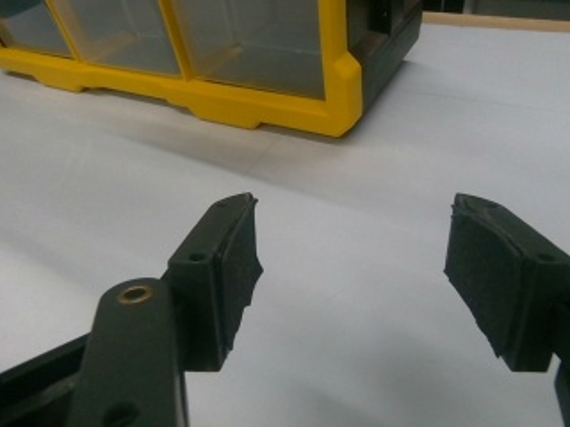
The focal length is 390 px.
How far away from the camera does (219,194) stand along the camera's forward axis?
235 millimetres

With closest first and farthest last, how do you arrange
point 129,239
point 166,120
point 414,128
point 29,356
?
point 29,356 → point 129,239 → point 414,128 → point 166,120

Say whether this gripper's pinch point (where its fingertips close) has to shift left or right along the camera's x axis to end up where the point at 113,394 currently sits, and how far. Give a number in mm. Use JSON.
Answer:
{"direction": "left", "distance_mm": 42}

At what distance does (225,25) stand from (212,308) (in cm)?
22.1

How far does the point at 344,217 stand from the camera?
20.7 cm

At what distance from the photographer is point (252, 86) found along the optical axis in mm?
270

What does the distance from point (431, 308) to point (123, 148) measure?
235 millimetres

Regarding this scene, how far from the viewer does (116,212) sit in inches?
9.32

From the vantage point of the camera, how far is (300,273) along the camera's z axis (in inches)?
7.29

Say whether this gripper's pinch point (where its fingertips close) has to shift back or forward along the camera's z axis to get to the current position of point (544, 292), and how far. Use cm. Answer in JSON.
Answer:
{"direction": "back", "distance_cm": 4.2}

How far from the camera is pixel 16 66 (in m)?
0.389

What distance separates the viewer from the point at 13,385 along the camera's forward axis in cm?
6.6

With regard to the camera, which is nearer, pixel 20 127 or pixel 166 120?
pixel 166 120

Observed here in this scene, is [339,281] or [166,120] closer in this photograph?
[339,281]

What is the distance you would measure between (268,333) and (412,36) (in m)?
0.257

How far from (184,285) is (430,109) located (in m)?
0.248

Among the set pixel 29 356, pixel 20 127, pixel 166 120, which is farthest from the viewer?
pixel 20 127

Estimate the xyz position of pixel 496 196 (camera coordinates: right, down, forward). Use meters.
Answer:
(0.115, -0.009, 0.201)

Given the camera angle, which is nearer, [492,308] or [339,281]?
[492,308]

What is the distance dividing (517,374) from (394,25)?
218mm

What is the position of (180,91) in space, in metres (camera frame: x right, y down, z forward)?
(-0.075, -0.090, 0.292)

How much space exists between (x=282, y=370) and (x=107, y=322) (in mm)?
102

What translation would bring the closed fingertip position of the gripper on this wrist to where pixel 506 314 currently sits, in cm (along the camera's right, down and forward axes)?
(2.6, 1.4, -3.6)

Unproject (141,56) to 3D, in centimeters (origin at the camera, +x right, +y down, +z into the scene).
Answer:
(-10.8, -12.0, 30.5)

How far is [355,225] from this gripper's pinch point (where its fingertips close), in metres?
0.093

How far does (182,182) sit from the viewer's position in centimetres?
24.9

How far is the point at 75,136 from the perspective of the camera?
30.9cm
